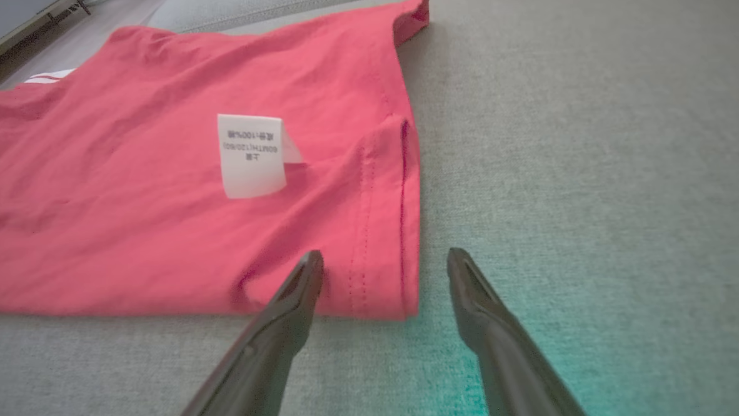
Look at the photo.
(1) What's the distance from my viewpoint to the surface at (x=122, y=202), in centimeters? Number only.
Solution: 16.4
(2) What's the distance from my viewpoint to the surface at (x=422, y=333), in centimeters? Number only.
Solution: 10.6
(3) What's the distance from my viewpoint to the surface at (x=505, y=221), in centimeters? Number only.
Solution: 12.5
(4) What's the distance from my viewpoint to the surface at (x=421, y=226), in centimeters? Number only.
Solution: 13.0
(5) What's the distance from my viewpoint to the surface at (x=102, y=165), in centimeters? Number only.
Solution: 19.4
